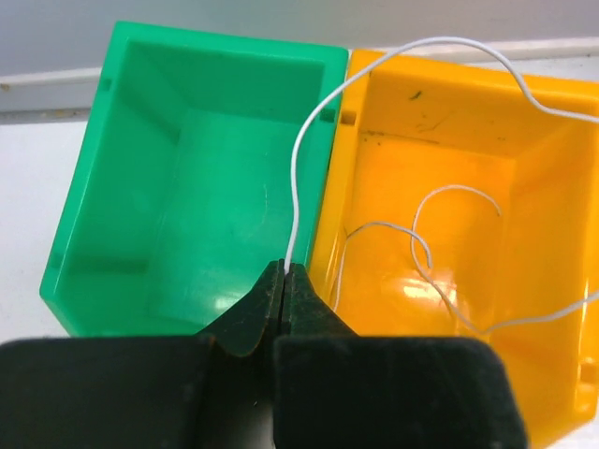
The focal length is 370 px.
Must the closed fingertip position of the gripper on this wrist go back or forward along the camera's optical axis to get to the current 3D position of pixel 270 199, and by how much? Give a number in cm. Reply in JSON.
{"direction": "forward", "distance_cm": 9.0}

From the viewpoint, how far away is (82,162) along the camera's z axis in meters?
0.174

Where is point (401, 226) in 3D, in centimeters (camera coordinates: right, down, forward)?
(6.2, -0.2, 22.8)

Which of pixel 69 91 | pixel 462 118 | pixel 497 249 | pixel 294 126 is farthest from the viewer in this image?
pixel 69 91

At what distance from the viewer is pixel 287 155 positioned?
24.2cm

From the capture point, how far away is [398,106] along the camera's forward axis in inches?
7.56

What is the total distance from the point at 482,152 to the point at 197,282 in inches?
7.85

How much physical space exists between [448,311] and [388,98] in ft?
0.423

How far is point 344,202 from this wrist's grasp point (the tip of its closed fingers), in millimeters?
39

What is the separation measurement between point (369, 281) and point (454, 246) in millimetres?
57

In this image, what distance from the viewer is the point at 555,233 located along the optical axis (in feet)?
0.559

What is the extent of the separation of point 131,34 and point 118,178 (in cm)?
7.2

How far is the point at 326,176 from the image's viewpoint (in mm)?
163

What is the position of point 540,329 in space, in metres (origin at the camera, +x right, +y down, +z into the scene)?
(0.111, 0.047, 0.169)

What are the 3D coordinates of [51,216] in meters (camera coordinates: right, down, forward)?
(-0.178, -0.009, 0.258)

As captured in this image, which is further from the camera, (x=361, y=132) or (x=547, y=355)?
(x=361, y=132)

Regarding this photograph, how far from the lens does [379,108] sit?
19.7cm

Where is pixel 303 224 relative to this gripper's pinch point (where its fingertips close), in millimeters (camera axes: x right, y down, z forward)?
(6, -19, 10)

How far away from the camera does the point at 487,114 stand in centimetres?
18.3

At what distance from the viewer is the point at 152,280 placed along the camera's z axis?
237mm

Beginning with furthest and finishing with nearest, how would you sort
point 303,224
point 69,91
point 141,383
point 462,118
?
point 69,91 → point 462,118 → point 303,224 → point 141,383

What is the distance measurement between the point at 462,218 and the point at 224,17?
0.195 metres

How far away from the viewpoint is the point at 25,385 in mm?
32

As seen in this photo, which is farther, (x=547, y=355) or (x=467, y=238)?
(x=467, y=238)

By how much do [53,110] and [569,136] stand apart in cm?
34.3

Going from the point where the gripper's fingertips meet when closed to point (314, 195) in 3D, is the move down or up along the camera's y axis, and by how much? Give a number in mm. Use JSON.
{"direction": "up", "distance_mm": 31}

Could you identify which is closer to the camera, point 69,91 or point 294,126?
point 294,126
